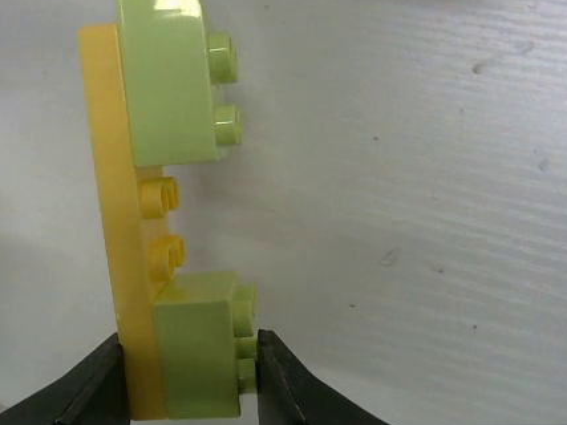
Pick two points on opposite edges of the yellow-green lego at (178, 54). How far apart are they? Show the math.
Physical size ≈ 2.5 cm
Endpoints: (123, 60), (234, 49)
Size in pixels = sqrt((234 - 123)^2 + (60 - 49)^2) = 112 px
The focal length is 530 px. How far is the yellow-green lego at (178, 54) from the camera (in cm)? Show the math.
Depth = focal length * physical size / size in pixels = 530 * 2.5 / 112 = 11.8 cm
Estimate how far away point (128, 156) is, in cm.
12.1
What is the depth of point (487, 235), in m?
0.16
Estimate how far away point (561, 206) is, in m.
0.15
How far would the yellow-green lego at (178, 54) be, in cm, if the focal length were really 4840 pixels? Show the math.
Depth = focal length * physical size / size in pixels = 4840 * 2.5 / 112 = 108.0 cm
